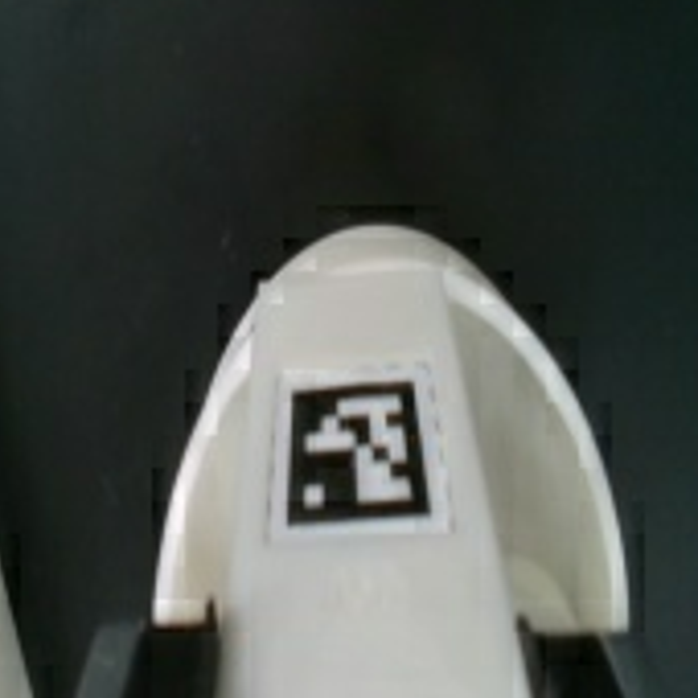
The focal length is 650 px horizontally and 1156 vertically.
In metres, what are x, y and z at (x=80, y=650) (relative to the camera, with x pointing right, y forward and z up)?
(-0.071, 0.170, -0.045)

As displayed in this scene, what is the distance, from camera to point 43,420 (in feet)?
0.53

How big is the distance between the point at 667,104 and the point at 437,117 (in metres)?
0.05

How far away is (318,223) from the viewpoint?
0.520 ft

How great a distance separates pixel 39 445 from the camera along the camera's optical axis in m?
0.16

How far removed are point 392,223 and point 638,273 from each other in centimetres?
6.0

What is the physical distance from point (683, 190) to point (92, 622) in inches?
6.31

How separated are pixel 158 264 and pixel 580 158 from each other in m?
0.10

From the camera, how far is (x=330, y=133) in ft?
0.51

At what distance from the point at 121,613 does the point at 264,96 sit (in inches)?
3.33

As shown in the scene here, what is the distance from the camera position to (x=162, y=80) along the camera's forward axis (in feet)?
0.50

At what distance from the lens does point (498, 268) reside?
16.0 cm

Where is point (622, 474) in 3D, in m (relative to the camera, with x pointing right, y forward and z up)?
(0.069, 0.167, -0.018)

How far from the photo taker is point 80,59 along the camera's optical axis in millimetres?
153

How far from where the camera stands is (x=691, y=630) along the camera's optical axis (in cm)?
17.2

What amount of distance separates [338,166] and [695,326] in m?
0.09

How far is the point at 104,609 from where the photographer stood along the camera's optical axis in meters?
0.17

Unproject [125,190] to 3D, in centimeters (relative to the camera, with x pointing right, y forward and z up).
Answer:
(-5.5, 15.6, 2.2)
